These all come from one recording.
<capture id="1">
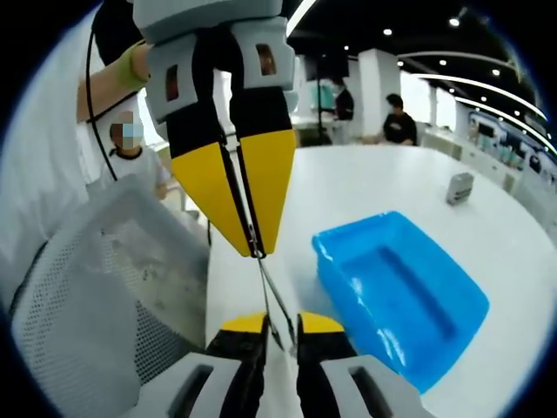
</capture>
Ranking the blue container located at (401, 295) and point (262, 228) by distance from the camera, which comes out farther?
the blue container located at (401, 295)
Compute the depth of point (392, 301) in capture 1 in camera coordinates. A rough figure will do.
roughly 15 cm
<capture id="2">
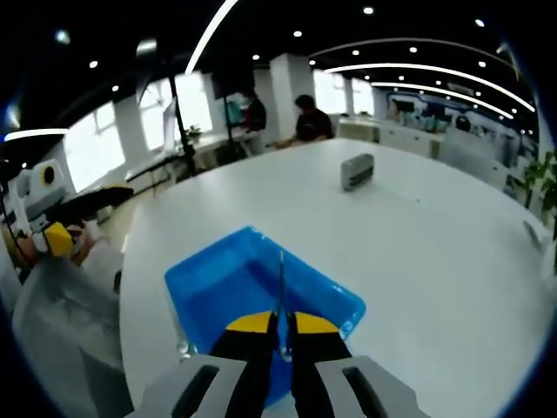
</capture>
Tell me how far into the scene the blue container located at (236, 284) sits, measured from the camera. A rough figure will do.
roughly 22 cm
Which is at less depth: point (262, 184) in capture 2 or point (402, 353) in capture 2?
point (402, 353) in capture 2
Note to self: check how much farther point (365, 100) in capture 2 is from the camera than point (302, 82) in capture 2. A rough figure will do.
roughly 171 cm
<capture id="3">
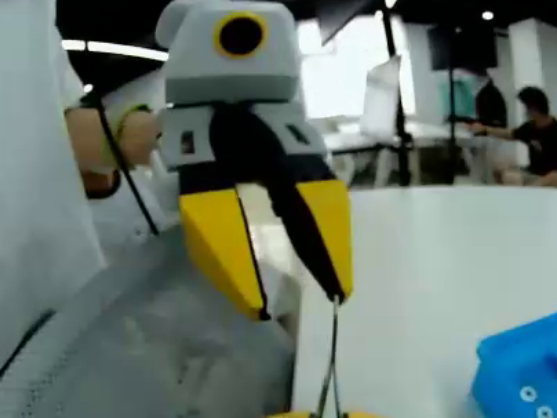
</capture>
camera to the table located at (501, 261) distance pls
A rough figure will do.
roughly 32 cm
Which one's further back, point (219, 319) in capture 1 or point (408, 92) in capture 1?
point (408, 92) in capture 1
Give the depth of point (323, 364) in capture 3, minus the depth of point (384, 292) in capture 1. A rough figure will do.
7 cm
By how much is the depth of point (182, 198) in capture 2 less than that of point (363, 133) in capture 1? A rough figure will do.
314 cm
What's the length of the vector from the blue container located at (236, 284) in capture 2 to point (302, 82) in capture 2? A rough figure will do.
roughly 410 cm
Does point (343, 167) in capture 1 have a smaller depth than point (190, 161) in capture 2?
yes
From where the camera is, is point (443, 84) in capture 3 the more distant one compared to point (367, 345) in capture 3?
yes
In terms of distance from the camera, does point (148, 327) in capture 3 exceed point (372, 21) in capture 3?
no
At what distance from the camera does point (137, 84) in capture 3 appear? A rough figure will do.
roughly 426 cm
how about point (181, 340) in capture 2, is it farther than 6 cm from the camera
yes
